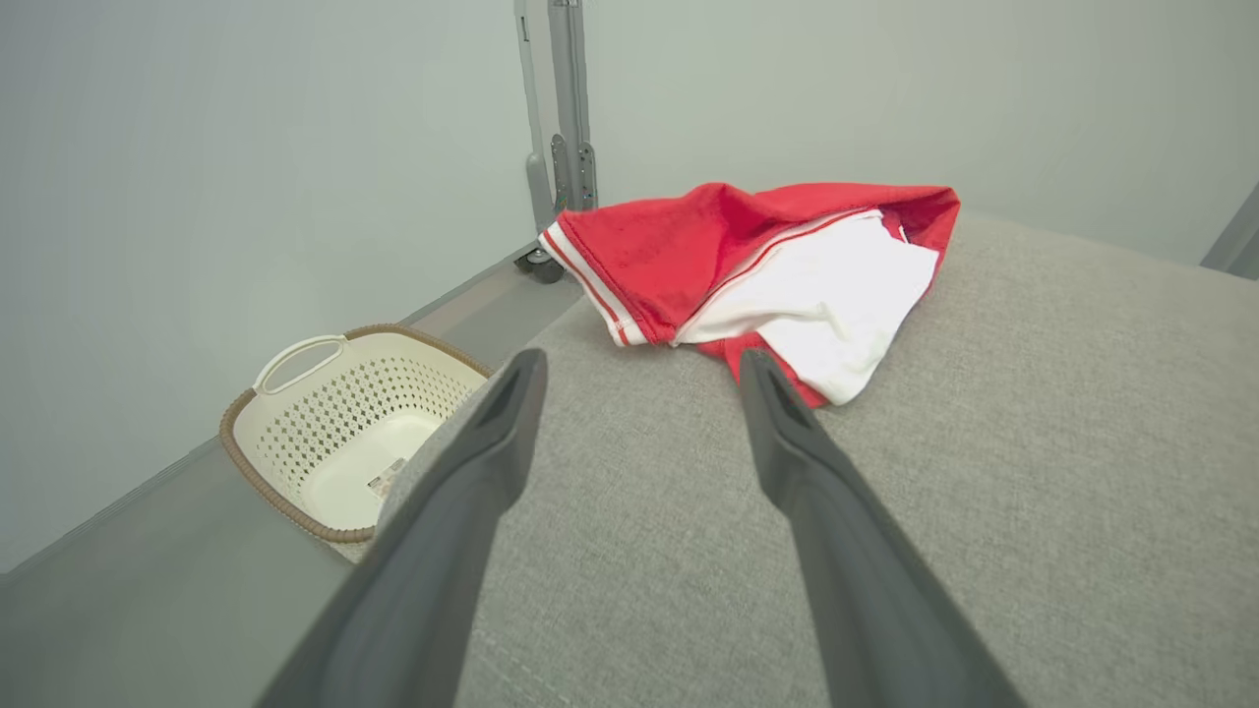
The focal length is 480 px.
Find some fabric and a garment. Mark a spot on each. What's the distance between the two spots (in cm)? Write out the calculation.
Fabric: at (1043, 434), depth ~ 22.0 cm
Garment: at (789, 271), depth ~ 27.6 cm
Offset in the image plane ~ 13.3 cm
Depth offset = 27.6 - 22.0 = 5.6 cm
Distance = sqrt(offset in the image plane**2 + depth offset**2) = sqrt(13.3**2 + 5.6**2) = 14.4 cm
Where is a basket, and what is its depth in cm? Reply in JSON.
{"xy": [321, 434], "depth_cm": 64.2}
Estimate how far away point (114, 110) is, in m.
0.423
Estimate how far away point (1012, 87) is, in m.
0.584
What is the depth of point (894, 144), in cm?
69.2
